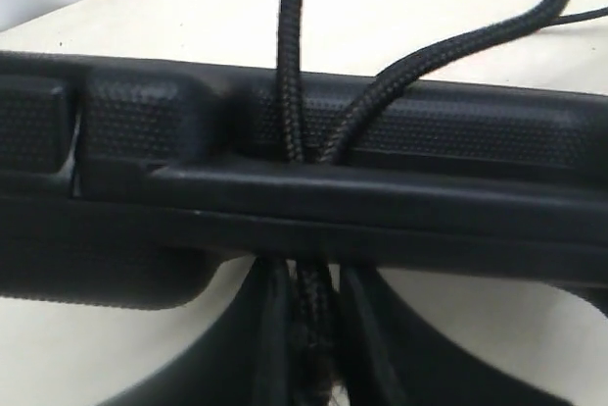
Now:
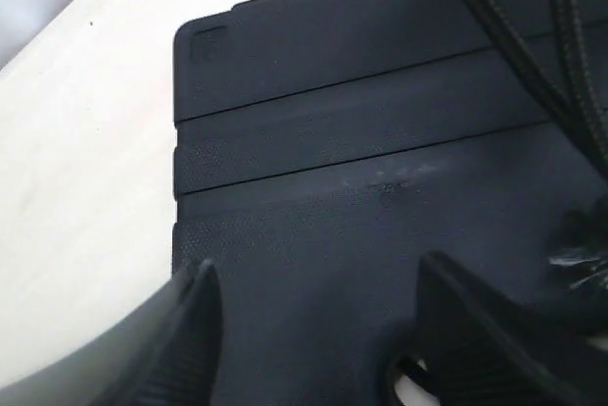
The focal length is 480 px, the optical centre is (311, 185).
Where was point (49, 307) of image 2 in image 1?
out of view
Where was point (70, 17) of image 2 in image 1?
[35, 25]
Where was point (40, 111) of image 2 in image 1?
out of view
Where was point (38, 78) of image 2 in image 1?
out of view
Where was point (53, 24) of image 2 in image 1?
[15, 25]
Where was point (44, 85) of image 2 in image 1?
out of view
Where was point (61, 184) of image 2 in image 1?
out of view
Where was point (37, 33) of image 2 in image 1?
out of view
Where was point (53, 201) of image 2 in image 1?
out of view
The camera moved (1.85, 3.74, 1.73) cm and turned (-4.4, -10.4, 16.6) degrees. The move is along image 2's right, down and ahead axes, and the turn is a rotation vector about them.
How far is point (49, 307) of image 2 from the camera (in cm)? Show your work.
Match in image 1: out of view, so can't triangulate
Depth by eye ≈ 30.6 cm
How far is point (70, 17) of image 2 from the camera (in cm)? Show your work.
Match in image 1: (35, 25)
Lens distortion: small
Without the rotation = (35, 25) rotated by (4.4, 10.4, -16.6) degrees = (100, 68)
Parallax in y = 68 - 17 = 51 px
Pixels from centre = 68 - 185 = -117 px
Depth = (focal length * move down - pixels from centre * move ahead) / parallax = (480 * 3.74 - (-117) * 1.73) / 51 = (1795.2 - (-202.41)) / 51 = 1997.61 / 51 = 39.2 cm
